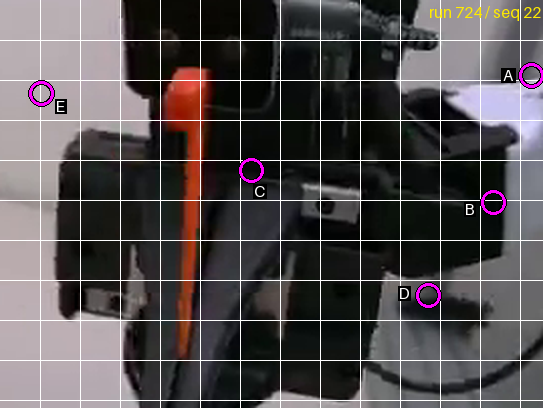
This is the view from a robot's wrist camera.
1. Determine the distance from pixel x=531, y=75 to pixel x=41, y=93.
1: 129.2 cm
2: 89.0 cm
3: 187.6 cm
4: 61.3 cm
4
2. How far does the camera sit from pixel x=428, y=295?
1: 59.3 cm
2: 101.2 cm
2
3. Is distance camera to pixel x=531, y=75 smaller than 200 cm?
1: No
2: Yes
2
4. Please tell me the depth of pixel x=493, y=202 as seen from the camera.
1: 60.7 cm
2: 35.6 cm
2
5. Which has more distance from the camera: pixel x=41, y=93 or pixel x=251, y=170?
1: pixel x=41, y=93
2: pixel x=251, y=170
1
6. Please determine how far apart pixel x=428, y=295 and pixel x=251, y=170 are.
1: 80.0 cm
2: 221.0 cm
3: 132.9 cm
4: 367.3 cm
1
